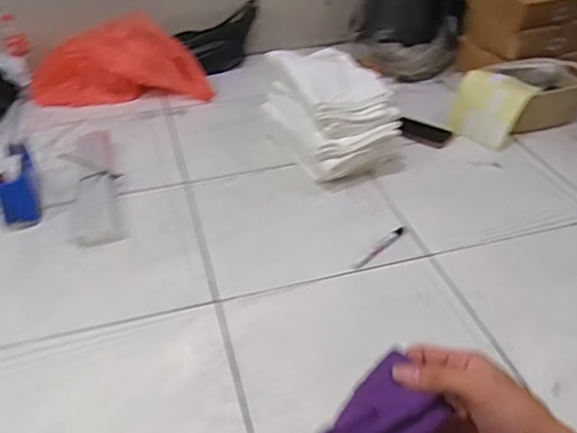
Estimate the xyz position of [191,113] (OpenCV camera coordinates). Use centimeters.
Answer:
(-27.3, -29.0, 164.9)

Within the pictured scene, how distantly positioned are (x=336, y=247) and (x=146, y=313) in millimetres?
375

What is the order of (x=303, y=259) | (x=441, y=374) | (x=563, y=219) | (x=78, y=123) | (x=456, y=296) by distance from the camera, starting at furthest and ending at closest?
(x=78, y=123)
(x=563, y=219)
(x=303, y=259)
(x=456, y=296)
(x=441, y=374)

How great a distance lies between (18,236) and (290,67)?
0.690 metres

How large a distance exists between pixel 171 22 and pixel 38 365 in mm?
1359

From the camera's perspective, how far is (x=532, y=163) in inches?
53.96

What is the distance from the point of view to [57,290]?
105.4 cm

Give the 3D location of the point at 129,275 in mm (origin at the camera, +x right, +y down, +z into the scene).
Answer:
(-293, 110, 1075)

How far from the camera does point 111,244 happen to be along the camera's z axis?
1.144 m

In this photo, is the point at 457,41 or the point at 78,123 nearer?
the point at 78,123

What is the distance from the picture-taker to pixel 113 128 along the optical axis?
1.565m

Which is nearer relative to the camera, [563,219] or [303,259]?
[303,259]

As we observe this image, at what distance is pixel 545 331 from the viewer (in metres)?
0.909

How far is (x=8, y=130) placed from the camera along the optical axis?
162.5 centimetres

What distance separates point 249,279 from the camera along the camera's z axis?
3.478 feet

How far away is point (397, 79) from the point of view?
1.814m

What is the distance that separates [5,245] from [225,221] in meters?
0.445

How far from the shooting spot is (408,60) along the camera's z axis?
5.853ft

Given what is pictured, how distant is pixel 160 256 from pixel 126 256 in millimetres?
64

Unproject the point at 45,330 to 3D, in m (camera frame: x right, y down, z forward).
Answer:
(-0.406, 0.191, 0.980)

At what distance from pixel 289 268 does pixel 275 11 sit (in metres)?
1.166

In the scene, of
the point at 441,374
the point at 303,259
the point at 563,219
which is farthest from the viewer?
the point at 563,219

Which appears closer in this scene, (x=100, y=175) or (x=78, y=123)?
(x=100, y=175)
